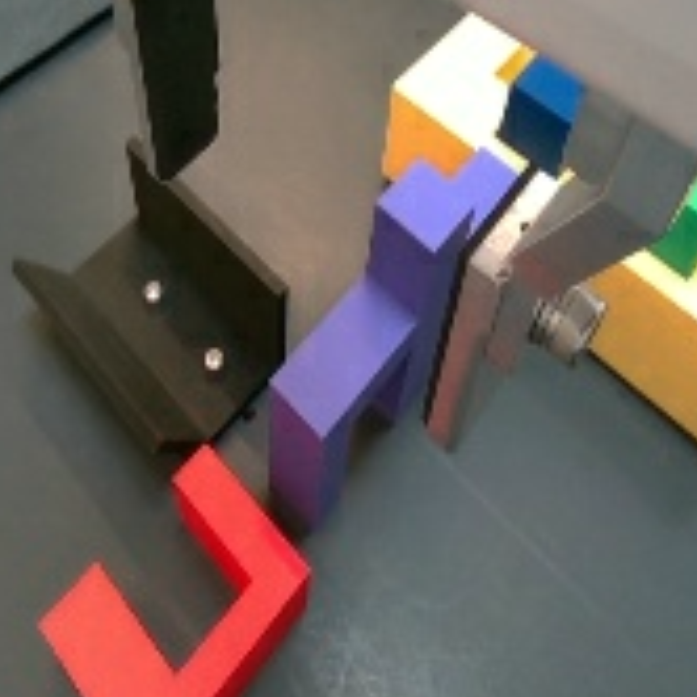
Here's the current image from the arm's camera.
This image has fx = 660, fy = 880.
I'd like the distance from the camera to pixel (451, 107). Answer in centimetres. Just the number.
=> 38.2
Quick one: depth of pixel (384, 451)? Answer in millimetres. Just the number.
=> 339
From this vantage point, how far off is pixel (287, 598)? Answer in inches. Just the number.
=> 10.5
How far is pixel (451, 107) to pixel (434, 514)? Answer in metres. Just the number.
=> 0.173
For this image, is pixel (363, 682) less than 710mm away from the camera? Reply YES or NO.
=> YES
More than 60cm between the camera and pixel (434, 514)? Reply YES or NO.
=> NO
